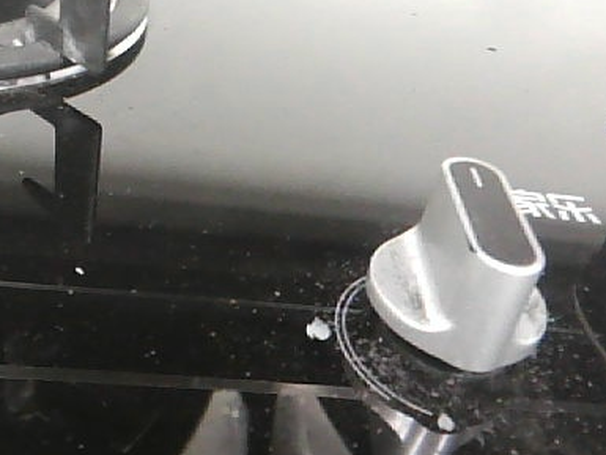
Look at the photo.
From this vantage point, how far off is the point at x=594, y=321?
[A] 31.9 centimetres
[B] 10.3 centimetres
[C] 21.9 centimetres
[D] 15.0 centimetres
-> C
Quick one: depth of the point at x=225, y=444?
[A] 9.2 centimetres
[B] 19.0 centimetres
-> A
Camera-to-point at x=30, y=315 range?
[A] 17.6 centimetres
[B] 9.3 centimetres
-> A
What's the distance to the point at x=219, y=433 from the camera position?
[A] 5.7 centimetres
[B] 3.4 centimetres
[C] 15.8 centimetres
[D] 9.5 centimetres
-> D
The point at x=466, y=440 is how far from the camera?
[A] 17.4 centimetres
[B] 9.6 centimetres
-> A
